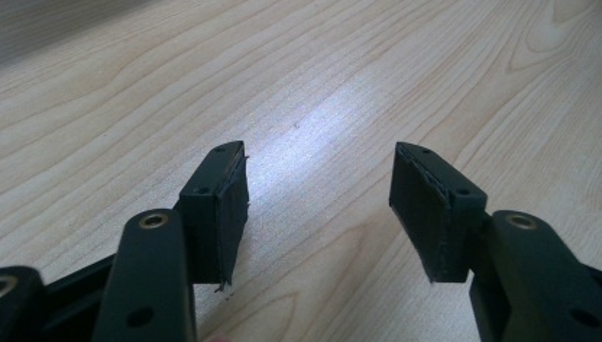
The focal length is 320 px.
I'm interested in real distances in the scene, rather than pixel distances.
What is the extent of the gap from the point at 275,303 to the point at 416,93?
0.127m

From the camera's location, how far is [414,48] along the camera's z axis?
182mm

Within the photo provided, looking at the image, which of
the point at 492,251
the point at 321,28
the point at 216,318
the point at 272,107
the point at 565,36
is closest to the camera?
the point at 492,251

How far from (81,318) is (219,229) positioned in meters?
0.032

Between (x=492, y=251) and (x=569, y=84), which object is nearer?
(x=492, y=251)

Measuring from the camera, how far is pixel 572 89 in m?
0.190

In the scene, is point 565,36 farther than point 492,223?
Yes

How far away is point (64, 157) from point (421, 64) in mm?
181

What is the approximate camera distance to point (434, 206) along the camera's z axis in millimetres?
81

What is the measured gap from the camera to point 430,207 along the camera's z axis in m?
0.083

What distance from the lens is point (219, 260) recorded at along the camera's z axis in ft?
0.260

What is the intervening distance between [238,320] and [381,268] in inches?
2.31

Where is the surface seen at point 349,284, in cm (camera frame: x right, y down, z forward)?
(1.9, 4.4, 12.2)

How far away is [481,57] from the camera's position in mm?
189

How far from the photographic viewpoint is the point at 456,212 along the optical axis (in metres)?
0.075

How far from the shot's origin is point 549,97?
18.4 cm

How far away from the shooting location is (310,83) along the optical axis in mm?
159

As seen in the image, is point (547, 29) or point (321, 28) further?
point (547, 29)

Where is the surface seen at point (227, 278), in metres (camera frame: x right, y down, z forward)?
(-0.020, 0.029, 0.084)

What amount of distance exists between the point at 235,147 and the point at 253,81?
0.211ft

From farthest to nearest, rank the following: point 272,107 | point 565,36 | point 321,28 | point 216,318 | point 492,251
point 565,36
point 321,28
point 272,107
point 216,318
point 492,251

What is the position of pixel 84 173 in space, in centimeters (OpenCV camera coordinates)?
(-8.6, 0.1, 12.3)

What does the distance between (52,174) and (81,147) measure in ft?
0.048
